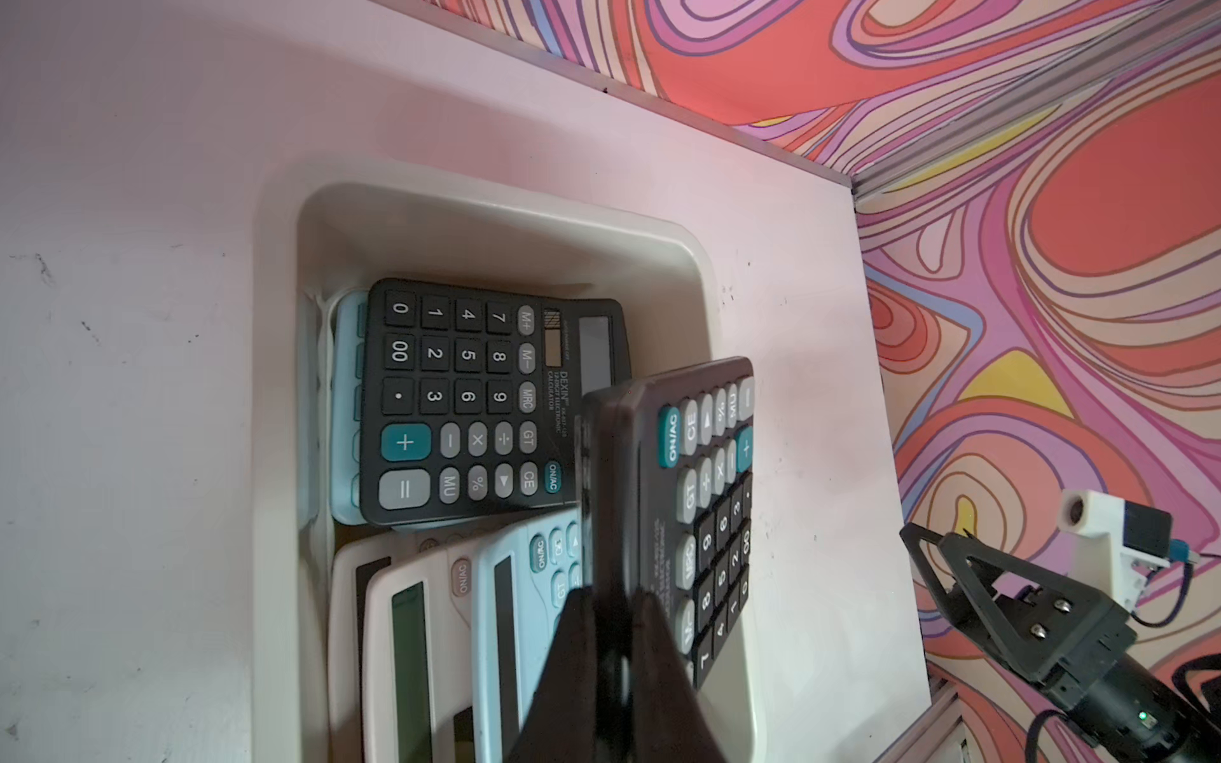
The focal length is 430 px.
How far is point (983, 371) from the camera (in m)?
0.590
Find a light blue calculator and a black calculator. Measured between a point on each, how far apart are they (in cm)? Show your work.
Light blue calculator: pixel (528, 563), depth: about 22.3 cm
Black calculator: pixel (481, 364), depth: about 23.3 cm
Offset across the image: about 10.2 cm
Depth offset = 23.3 - 22.3 = 1.0 cm
Distance = sqrt(offset across the image^2 + depth offset^2) = sqrt(10.2^2 + 1.0^2) = 10.2 cm
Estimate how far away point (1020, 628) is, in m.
0.278
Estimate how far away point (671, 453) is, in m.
0.100
